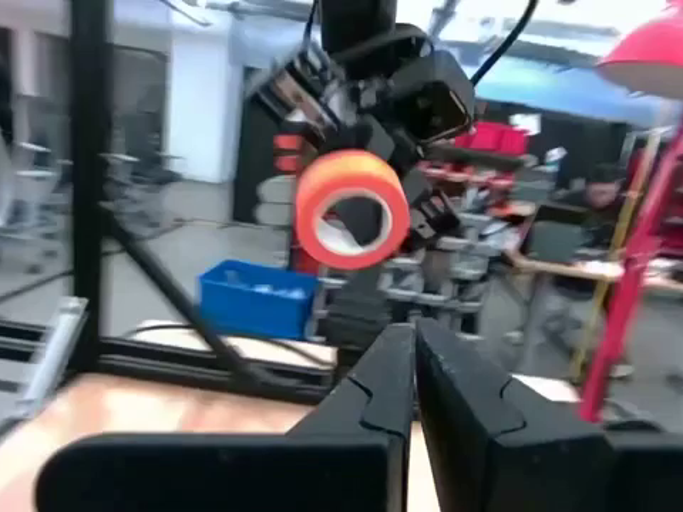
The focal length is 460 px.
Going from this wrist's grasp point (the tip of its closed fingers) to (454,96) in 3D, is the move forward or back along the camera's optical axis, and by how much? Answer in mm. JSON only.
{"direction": "forward", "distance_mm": 196}

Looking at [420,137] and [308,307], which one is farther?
[308,307]

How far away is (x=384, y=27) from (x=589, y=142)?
4.307 meters

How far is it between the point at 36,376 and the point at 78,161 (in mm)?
263

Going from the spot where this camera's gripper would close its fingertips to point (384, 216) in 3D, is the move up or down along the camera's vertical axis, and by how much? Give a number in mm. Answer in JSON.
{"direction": "up", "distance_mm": 41}

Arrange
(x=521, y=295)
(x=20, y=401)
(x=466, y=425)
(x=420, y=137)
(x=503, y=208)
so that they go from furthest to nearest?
1. (x=521, y=295)
2. (x=503, y=208)
3. (x=20, y=401)
4. (x=420, y=137)
5. (x=466, y=425)

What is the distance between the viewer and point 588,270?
7.066 ft

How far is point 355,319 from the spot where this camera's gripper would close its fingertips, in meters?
0.487

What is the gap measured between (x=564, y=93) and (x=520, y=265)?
106.51 inches

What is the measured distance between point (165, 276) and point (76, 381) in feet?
0.617

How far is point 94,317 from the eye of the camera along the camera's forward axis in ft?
2.057

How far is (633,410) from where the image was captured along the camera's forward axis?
2469 mm

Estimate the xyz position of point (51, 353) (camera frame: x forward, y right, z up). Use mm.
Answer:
(583, -356, -120)

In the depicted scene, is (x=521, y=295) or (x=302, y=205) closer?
(x=302, y=205)

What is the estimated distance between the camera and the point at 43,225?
365.5 cm

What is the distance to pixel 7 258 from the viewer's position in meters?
3.400

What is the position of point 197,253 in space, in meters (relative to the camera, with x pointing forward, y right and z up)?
(3.883, -1.189, 0.018)

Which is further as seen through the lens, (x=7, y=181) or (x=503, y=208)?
(x=7, y=181)

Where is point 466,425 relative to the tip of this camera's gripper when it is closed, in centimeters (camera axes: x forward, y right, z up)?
(-4.2, 0.2, -0.6)

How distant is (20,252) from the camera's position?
11.492 ft

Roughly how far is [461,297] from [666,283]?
99.6 centimetres

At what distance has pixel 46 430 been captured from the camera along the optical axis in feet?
1.734

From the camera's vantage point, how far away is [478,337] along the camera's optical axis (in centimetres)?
245.3

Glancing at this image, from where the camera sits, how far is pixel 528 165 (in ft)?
7.609

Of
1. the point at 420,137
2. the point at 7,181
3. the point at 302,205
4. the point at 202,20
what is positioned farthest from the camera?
the point at 202,20

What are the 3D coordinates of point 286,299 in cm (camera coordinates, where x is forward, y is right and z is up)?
(238.5, -27.7, -22.3)

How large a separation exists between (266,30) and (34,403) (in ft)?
16.652
